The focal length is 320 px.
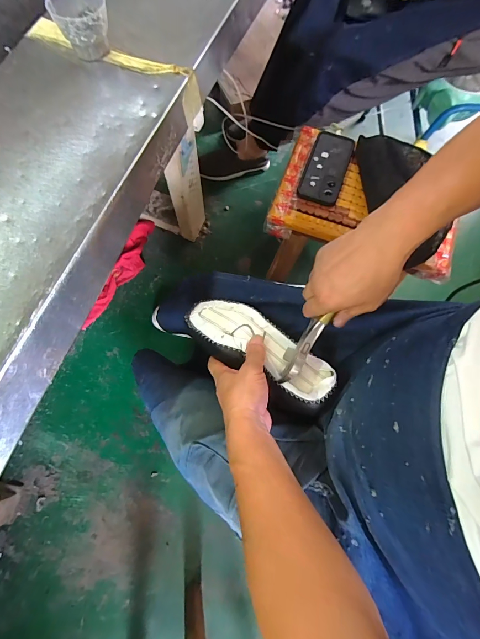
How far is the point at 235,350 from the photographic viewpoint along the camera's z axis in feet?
1.407

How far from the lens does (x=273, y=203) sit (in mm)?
619

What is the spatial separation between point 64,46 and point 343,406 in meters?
0.560

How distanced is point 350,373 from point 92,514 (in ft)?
2.793

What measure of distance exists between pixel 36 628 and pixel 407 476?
1.044 meters

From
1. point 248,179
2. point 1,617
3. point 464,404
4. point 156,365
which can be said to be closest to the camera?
point 464,404

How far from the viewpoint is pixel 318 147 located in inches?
24.95

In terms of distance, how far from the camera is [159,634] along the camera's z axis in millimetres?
813

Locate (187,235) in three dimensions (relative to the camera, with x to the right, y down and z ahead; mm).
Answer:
(-174, -279, 1028)

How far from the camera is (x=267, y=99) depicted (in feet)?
2.910

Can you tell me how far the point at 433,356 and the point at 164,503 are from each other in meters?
0.853

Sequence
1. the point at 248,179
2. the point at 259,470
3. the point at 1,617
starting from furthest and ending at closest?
the point at 248,179 > the point at 1,617 > the point at 259,470

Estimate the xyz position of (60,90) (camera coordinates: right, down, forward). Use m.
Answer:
(-0.217, -0.277, 0.368)

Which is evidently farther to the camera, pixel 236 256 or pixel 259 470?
pixel 236 256

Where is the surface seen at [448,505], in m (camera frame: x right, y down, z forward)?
(0.157, 0.140, 0.247)

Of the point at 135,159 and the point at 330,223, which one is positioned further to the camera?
the point at 330,223

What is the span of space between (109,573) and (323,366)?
2.839 ft

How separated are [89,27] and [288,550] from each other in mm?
575

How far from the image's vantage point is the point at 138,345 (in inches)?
39.56

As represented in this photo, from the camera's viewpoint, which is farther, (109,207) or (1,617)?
(1,617)

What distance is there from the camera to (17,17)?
454 mm

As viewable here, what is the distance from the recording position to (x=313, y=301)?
0.373 m

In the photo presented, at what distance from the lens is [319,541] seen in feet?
0.883
